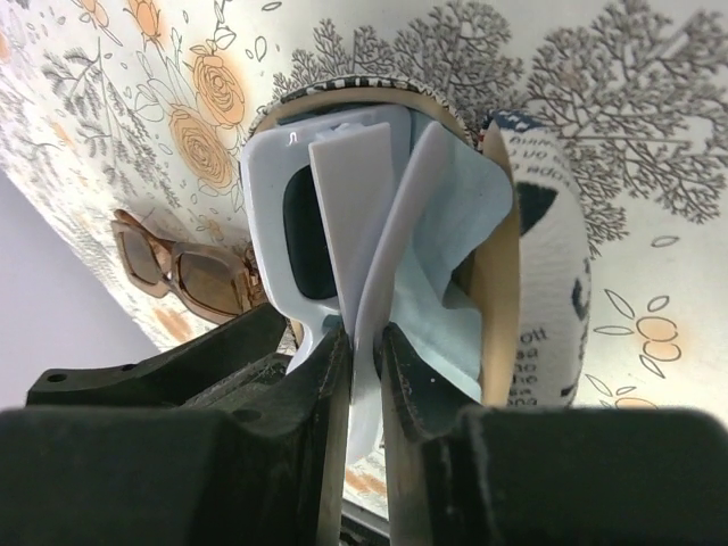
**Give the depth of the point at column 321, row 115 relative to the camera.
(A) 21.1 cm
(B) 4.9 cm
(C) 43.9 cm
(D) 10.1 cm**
D

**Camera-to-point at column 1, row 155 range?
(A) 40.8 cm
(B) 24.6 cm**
A

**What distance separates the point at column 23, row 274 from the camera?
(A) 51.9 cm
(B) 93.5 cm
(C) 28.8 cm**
A

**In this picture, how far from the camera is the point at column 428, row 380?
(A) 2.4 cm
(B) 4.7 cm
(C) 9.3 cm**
C

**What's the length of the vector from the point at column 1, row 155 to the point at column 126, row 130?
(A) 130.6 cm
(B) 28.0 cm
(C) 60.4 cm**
B

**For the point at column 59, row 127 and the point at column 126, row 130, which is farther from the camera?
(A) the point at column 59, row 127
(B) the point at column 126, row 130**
A

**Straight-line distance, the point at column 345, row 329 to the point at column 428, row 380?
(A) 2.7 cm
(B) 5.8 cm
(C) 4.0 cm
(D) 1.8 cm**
C

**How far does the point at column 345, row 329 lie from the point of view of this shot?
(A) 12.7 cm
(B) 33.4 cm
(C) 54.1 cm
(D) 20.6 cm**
A

